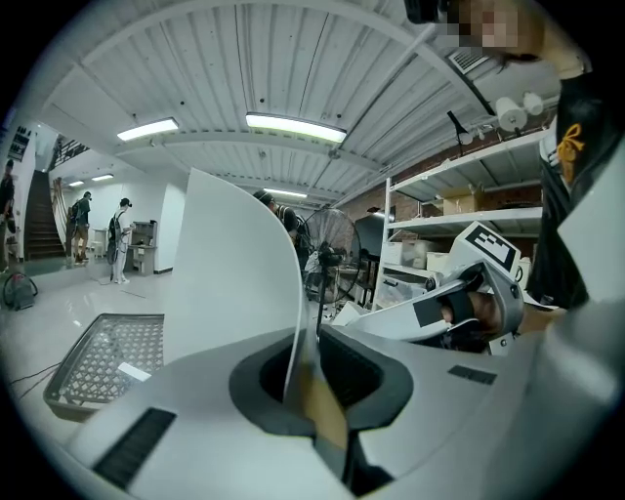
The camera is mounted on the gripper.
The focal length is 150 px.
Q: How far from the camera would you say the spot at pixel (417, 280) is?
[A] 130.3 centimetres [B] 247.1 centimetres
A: [A]
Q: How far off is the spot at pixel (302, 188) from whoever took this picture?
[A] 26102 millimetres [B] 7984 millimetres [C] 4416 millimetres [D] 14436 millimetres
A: [C]
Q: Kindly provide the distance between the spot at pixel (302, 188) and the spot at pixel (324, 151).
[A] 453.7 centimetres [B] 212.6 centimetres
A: [B]
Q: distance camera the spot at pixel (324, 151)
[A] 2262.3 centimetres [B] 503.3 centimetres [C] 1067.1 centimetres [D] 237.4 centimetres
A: [D]
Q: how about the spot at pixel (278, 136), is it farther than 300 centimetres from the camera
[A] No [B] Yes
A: [A]
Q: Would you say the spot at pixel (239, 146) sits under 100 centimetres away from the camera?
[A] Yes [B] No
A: [B]
